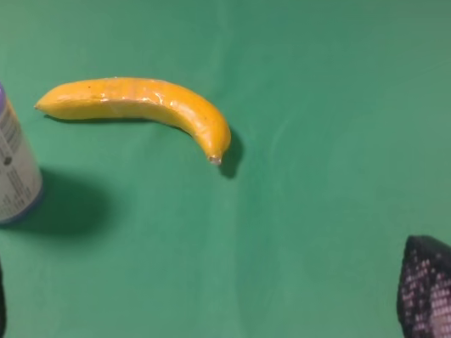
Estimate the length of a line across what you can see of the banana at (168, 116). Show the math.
Physical size: about 16.5 cm
Endpoints: (59, 85), (230, 134)
Size in pixels = sqrt((230 - 59)^2 + (134 - 85)^2) = 178 px
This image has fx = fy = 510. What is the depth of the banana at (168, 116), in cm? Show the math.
Distance from the camera = focal length * physical size / size in pixels = 510 * 16.5 / 178 = 47.3 cm
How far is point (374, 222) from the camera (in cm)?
40.1
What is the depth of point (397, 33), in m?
0.552
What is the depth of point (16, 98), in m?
0.502
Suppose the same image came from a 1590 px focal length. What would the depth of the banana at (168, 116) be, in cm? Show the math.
Distance from the camera = focal length * physical size / size in pixels = 1590 * 16.5 / 178 = 147.4 cm
